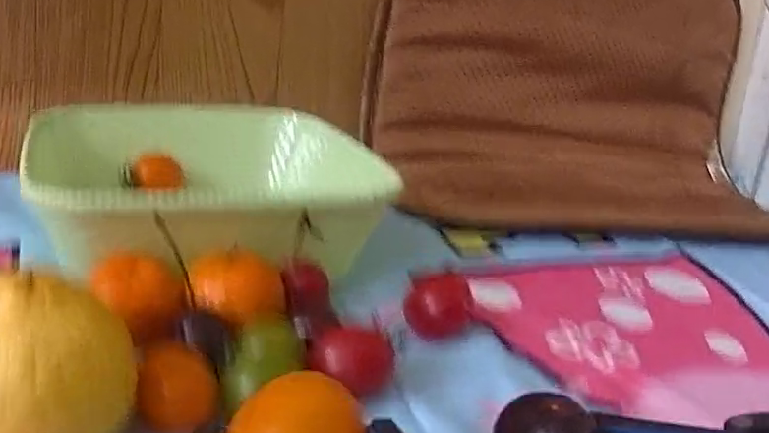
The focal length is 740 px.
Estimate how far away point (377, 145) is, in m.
0.472
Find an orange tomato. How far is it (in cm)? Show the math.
Pixel: (240, 286)
Edge pixels: (194, 297), (280, 276)
Apparent size = √((280 − 194)² + (297 − 276)²) = 89 px
Real size ≈ 3.0 cm
Distance from the camera = focal length × real size ÷ apparent size = 740 × 3.0 ÷ 89 = 24.9 cm
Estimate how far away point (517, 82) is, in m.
0.482
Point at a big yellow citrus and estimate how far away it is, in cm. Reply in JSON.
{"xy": [32, 366], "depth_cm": 17.0}
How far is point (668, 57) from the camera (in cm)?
50.9
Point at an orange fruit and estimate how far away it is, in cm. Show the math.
Pixel: (175, 393)
Edge pixels: (177, 341), (177, 431)
Apparent size = 431 − 341 = 90 px
Real size ≈ 2.6 cm
Distance from the camera = focal length × real size ÷ apparent size = 740 × 2.6 ÷ 90 = 21.4 cm
